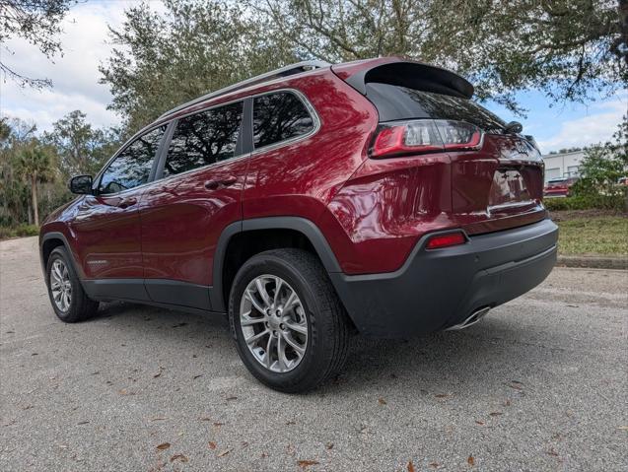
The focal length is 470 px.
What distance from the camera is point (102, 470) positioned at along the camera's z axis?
207cm

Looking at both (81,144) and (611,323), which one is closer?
(611,323)

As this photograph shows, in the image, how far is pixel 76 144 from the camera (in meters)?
56.8

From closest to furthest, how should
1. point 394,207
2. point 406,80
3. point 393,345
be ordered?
point 394,207 → point 406,80 → point 393,345

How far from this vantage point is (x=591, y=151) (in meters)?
13.8

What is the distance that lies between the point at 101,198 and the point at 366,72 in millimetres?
2833

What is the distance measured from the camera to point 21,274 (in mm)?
10242

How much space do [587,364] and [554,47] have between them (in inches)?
420

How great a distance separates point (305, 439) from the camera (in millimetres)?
2234

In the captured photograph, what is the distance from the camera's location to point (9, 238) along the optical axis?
28125 mm

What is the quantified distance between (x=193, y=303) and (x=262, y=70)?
11.1 m

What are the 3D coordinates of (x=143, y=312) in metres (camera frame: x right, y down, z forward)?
(-1.85, 0.83, 5.10)

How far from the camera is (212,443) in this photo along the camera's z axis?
224 cm

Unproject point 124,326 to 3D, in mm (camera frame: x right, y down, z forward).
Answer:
(-1835, 879, 4555)

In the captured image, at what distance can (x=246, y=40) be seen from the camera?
45.5 ft

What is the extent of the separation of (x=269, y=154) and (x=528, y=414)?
1.96 metres

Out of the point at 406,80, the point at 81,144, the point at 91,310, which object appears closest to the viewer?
the point at 406,80

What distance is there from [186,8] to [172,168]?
44.2 ft

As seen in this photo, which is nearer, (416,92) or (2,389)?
(416,92)

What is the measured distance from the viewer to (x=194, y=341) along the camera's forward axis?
12.8 feet

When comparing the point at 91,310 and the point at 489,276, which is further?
the point at 91,310

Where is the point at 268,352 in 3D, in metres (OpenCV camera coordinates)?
(-0.27, 0.69, 2.80)

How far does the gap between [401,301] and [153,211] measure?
2.11 metres
